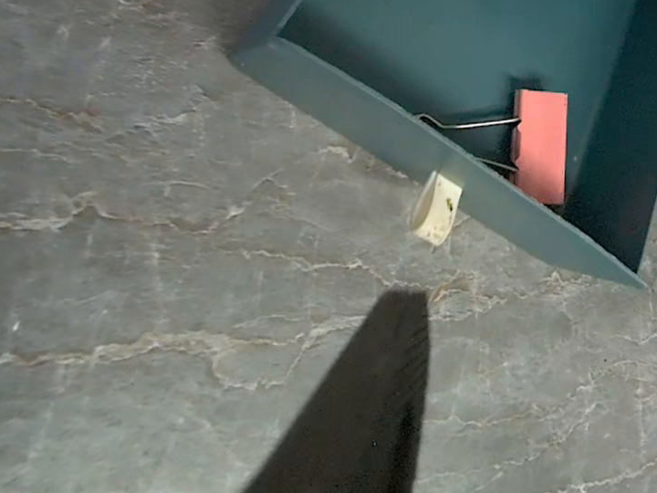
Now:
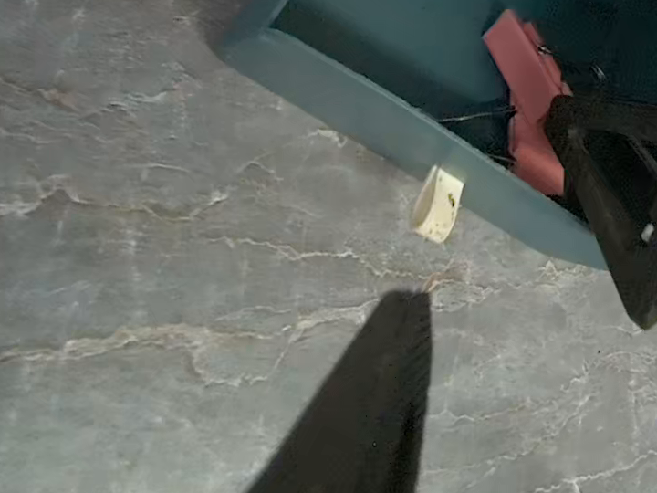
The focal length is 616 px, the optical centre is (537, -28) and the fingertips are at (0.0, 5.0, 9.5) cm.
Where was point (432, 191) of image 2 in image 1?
[431, 195]
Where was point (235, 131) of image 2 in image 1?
[251, 149]
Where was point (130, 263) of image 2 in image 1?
[154, 274]
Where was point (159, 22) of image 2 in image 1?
[179, 48]
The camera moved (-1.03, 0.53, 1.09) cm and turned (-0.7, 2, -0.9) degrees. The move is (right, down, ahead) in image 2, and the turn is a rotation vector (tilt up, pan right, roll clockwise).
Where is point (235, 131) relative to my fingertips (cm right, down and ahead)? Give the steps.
Match in image 1: (251, 149)
Lens distortion: small, but non-square pixels can throw off triangulation
Estimated depth ~ 22.1 cm
Right of the camera ~ -10.9 cm
Down from the camera ~ 5.3 cm
Offset = (right, down, depth) - fingertips = (-10.9, 5.3, 22.1) - (0.0, 5.0, 9.5) = (-10.9, 0.3, 12.6) cm
Between the fingers? no
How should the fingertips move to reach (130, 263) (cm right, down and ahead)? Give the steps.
Match in image 1: (154, 274)
Lens distortion: small
Corrected for the turn = (154, 274) rotated by (0.7, -2, 0.9) degrees = (121, 265)
Shift in x = 121 - 130 = -9 px, too small to triangulate
Estimated depth ~ 19.3 cm
Right of the camera ~ -12.8 cm
Down from the camera ~ 8.6 cm
Offset = (right, down, depth) - fingertips = (-12.8, 8.6, 19.3) - (0.0, 5.0, 9.5) = (-12.8, 3.6, 9.8) cm
Between the fingers? no
